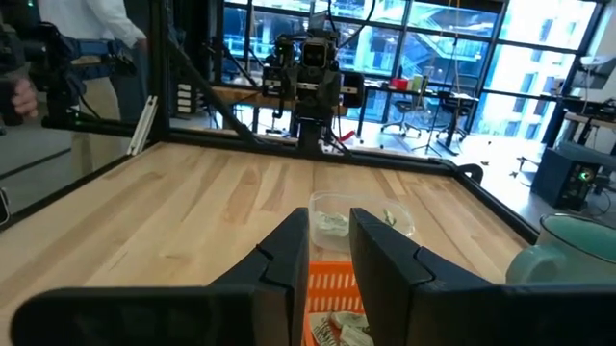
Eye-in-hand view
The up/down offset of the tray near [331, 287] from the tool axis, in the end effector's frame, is 15.6cm down.
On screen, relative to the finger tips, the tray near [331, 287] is lower.
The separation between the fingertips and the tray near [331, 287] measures 21.5cm.
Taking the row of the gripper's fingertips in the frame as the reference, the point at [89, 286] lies below it.
